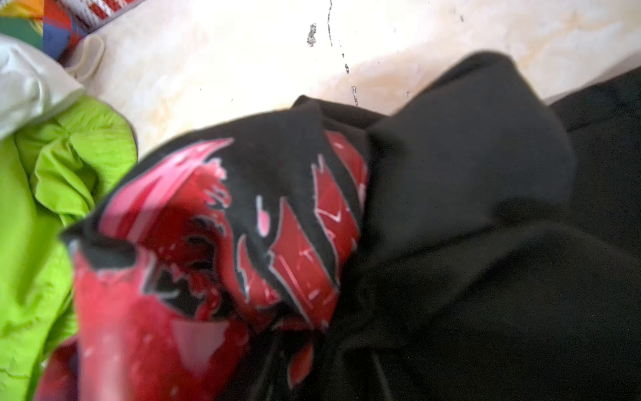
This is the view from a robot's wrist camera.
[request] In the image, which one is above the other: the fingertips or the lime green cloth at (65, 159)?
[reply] The lime green cloth at (65, 159)
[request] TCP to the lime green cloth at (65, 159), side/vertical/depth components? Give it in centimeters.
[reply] Left: 23.4 centimeters, up: 2.3 centimeters, forward: 13.8 centimeters
